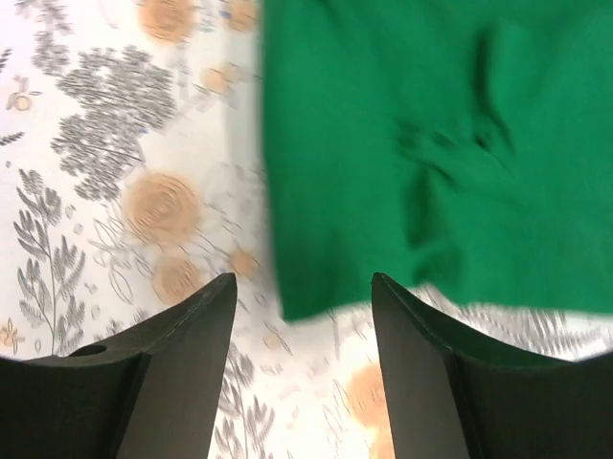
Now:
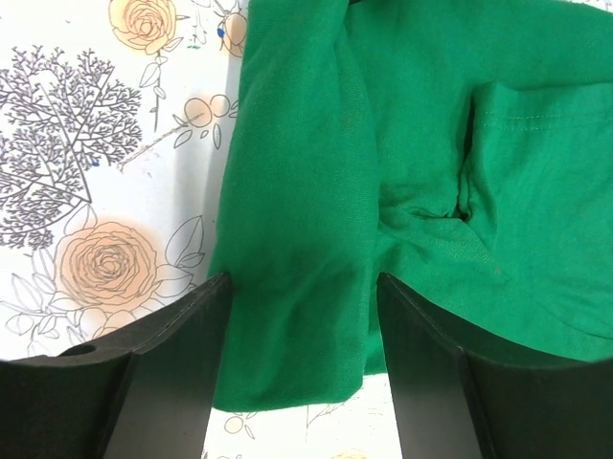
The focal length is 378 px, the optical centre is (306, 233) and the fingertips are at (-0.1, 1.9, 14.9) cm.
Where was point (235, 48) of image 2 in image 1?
[238, 24]
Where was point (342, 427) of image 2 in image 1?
[369, 344]
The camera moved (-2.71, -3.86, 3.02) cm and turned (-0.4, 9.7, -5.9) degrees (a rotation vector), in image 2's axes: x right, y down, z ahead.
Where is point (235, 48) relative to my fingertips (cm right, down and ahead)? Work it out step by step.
In image 1: (238, 24)
Lens distortion: small
With the camera's turn undone = (238, 24) rotated by (0.4, -9.7, 5.9) degrees = (192, 2)
Disparity in y = 2 - 48 = -46 px
Pixels from centre = 2 - 233 = -231 px
Depth = (focal length · move down - pixels from centre · move ahead) / disparity = (378 · (-3.86) - (-231) · 3.02) / (-46) = (-1459.08 - (-697.62)) / (-46) = -761.46 / (-46) = 16.6 cm
Right of the camera = (x - centre x) · depth / focal length = (235 - 306) · 16.6 / 378 = -3.1 cm
Down from the camera = (y - centre y) · depth / focal length = (48 - 233) · 16.6 / 378 = -8.1 cm
Offset = (right, down, depth) - fingertips = (-3.1, -8.1, 16.6) - (-0.1, 1.9, 14.9) = (-3.0, -10.0, 1.7) cm
If I closed now, would that point be between the fingertips? no
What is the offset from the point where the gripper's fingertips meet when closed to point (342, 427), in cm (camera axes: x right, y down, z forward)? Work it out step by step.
In image 1: (369, 344)
Lens distortion: small
With the camera's turn undone = (369, 344) rotated by (0.4, -9.7, 5.9) degrees = (293, 342)
Disparity in y = 342 - 427 = -85 px
Pixels from centre = 342 - 233 = 109 px
Depth = (focal length · move down - pixels from centre · move ahead) / disparity = (378 · (-3.86) - 109 · 3.02) / (-85) = (-1459.08 - 329.18) / (-85) = -1788.26 / (-85) = 21.0 cm
Right of the camera ≈ 2.0 cm
Down from the camera ≈ 10.9 cm
Offset = (right, down, depth) - fingertips = (2.0, 10.9, 21.0) - (-0.1, 1.9, 14.9) = (2.1, 9.0, 6.1) cm
If I closed now, would that point be between the fingertips? no
